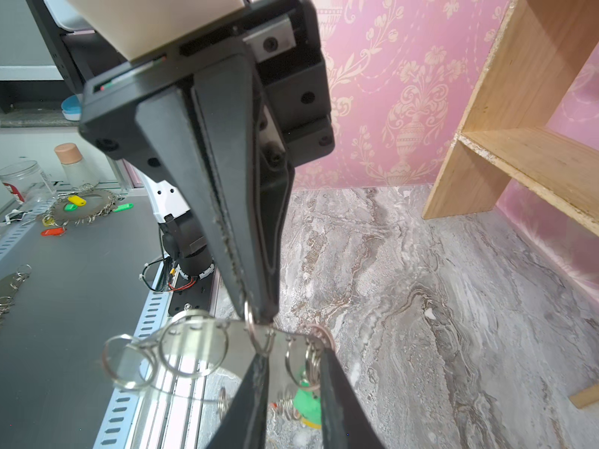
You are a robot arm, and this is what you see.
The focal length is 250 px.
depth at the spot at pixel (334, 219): 644 mm
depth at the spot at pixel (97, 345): 406 mm
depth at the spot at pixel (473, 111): 484 mm
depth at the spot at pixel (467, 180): 595 mm
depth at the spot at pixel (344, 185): 822 mm
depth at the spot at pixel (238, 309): 80 mm
